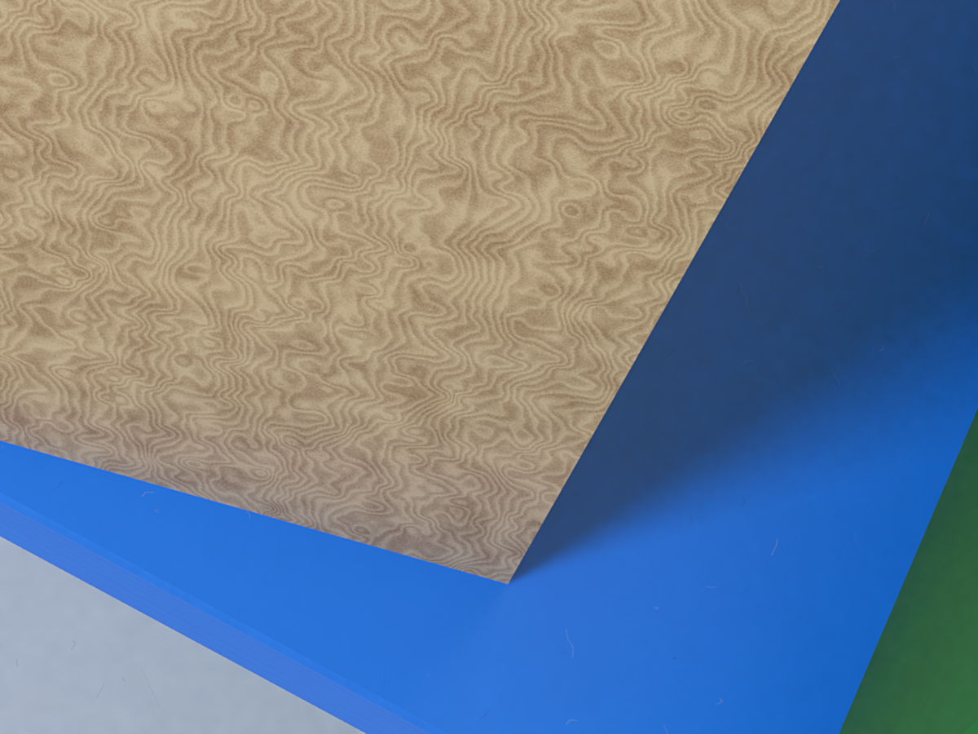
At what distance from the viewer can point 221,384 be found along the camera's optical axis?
0.838 meters

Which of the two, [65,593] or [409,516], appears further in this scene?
[65,593]

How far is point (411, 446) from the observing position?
84.8 cm

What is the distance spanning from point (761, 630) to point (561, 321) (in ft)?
0.659

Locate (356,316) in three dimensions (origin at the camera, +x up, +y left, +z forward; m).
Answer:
(0.015, 0.038, 0.789)

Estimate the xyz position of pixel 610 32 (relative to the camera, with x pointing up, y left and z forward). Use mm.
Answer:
(80, -29, 657)

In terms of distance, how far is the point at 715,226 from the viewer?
3.290ft

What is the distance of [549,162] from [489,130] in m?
0.019

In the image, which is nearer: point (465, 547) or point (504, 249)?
point (504, 249)

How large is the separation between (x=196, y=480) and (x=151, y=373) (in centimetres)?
6.5

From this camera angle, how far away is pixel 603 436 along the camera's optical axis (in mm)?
950

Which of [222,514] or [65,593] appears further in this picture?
[65,593]

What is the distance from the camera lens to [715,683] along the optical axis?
914 millimetres

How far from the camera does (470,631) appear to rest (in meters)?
0.903

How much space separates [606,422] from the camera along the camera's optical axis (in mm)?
953

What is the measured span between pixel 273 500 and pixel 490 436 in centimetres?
9.7

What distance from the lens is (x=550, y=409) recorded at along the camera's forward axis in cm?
81.2

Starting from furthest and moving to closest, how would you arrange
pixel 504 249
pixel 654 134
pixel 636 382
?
1. pixel 636 382
2. pixel 504 249
3. pixel 654 134

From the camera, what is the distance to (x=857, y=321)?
0.997 metres

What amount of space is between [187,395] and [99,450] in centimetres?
5.7

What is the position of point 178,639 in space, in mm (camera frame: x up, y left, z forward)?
(-172, 195, 1723)

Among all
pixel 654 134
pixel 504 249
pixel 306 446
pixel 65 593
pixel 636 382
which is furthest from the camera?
pixel 65 593

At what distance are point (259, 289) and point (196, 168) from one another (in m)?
0.057
